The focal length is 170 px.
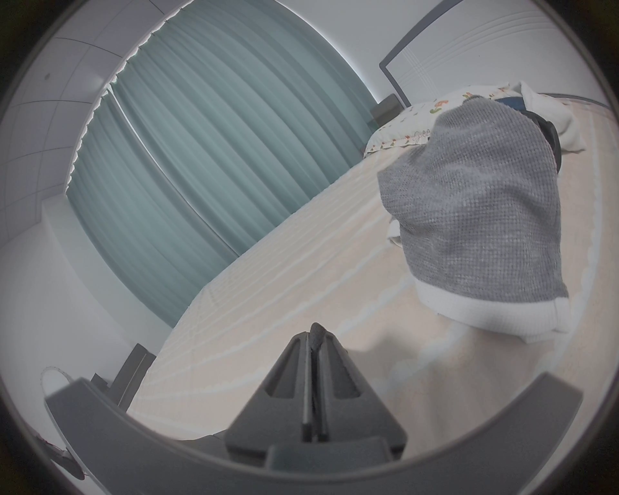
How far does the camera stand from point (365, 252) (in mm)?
256

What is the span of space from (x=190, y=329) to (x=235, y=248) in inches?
34.99

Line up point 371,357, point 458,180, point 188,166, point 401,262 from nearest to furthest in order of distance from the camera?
point 458,180 → point 371,357 → point 401,262 → point 188,166

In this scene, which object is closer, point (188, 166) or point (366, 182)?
point (366, 182)

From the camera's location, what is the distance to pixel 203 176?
113.3 centimetres

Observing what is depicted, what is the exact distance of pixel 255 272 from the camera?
22.18 inches

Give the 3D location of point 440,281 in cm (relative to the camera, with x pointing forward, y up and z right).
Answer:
(11.3, -2.8, 10.6)

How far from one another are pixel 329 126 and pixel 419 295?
53.93 inches

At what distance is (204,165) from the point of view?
1.099 m

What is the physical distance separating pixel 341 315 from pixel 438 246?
5.25 inches

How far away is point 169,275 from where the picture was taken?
1467 mm

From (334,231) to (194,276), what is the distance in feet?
5.467

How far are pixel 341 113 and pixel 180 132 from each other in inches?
51.25

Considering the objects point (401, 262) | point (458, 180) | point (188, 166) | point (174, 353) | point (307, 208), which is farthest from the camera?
point (188, 166)

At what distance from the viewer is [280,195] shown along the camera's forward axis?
1.252 m

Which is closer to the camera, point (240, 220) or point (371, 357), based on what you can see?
point (371, 357)

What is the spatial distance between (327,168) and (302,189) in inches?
9.94

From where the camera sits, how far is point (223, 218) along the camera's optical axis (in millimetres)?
1282

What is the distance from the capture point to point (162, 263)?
4.609ft

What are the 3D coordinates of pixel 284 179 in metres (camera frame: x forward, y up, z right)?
(1.212, 0.517, -0.191)

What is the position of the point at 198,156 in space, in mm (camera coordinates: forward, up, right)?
(1062, 715, -871)

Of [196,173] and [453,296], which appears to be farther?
[196,173]

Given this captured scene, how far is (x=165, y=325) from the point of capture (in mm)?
1707
